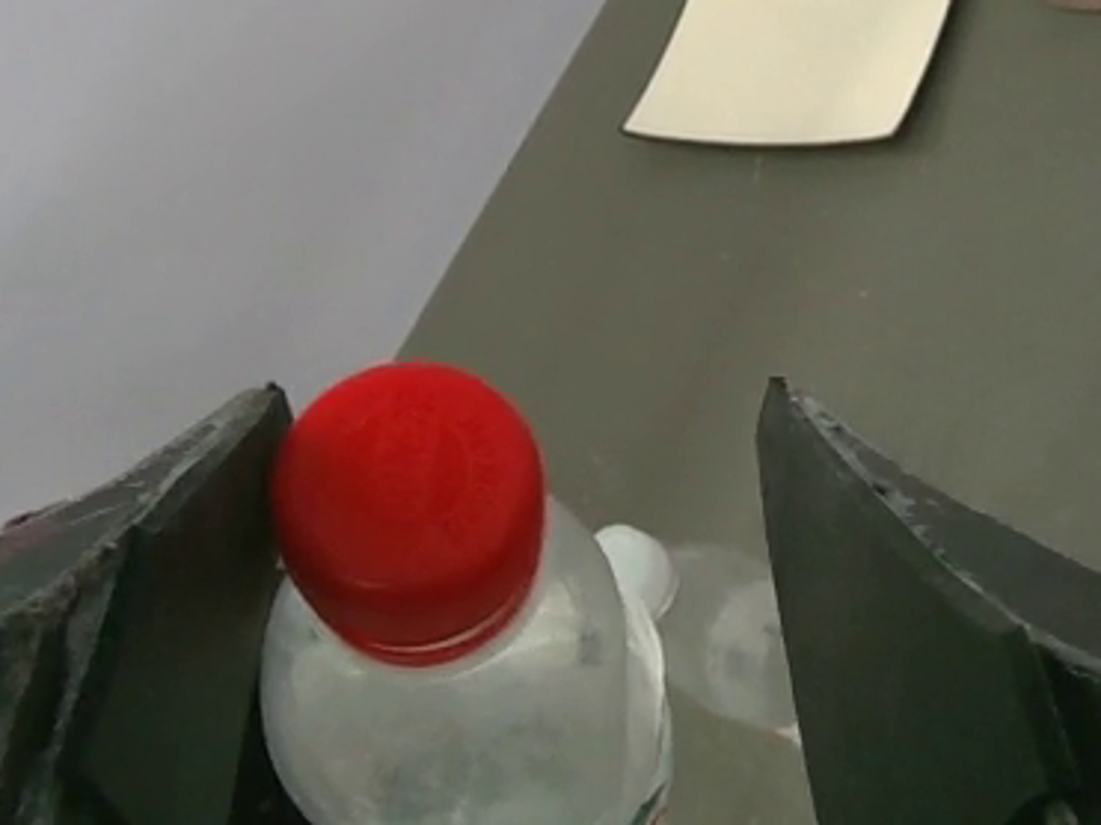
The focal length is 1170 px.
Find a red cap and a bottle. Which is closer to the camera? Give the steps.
Red cap: at (408, 479), depth ≈ 13.1 cm
Bottle: at (710, 597), depth ≈ 42.9 cm
Compare the depths: 13.1 < 42.9
Answer: red cap
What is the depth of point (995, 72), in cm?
68.7
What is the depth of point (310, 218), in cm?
87.8
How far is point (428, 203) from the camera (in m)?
0.944
